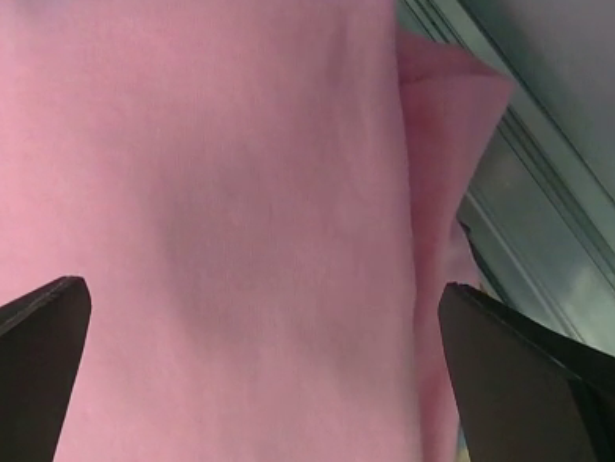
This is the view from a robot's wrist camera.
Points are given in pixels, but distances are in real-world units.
The distance of the point at (x=269, y=24) from the point at (x=126, y=69) is about 48 mm.
Measured point to point, the point at (x=477, y=137) and the point at (x=225, y=13) are 84 mm apart.
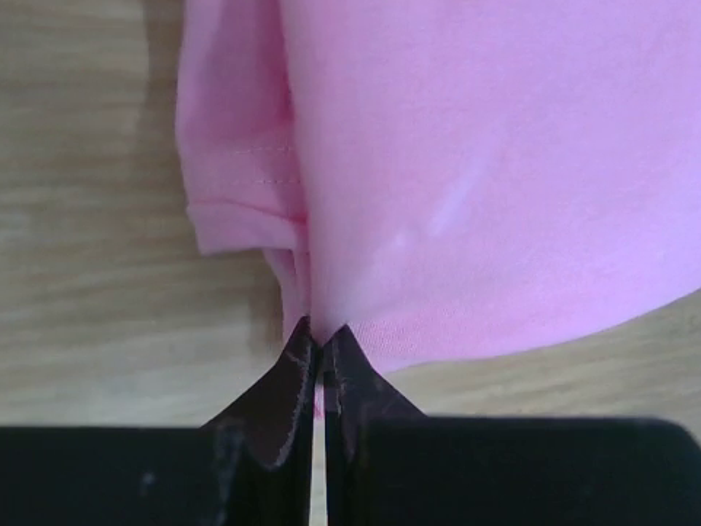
The distance of the point at (x=53, y=503) from the point at (x=684, y=434) is about 37 mm.
Measured point to point, the point at (x=590, y=360) and the point at (x=379, y=241) are 131 mm apart.
